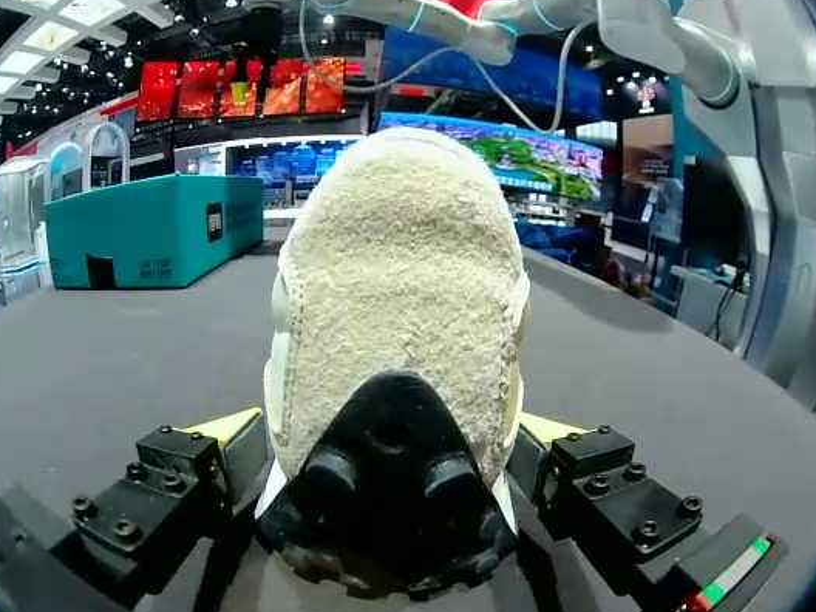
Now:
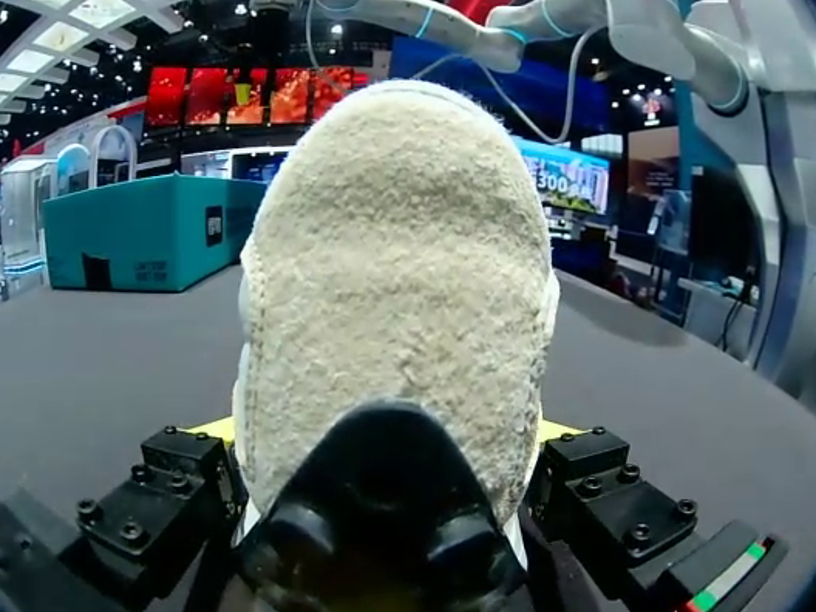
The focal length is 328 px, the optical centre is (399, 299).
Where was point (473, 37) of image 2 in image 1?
[465, 31]
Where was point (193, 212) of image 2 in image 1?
[195, 210]
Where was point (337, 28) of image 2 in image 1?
[329, 19]
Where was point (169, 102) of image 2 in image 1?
[161, 97]
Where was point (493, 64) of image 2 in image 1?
[485, 56]
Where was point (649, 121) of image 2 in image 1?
[644, 108]
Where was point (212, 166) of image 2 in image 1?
[205, 159]
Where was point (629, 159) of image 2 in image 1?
[624, 147]
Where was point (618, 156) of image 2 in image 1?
[613, 144]
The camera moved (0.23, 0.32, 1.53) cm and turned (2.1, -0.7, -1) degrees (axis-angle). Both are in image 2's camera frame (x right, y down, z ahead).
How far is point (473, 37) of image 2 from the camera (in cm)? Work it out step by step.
In image 1: (465, 31)
Lens distortion: too large to triangulate
Estimated depth ≈ 51.0 cm
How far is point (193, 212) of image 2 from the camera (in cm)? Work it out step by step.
In image 1: (195, 210)
Lens distortion: too large to triangulate
Estimated depth ≈ 34.2 cm
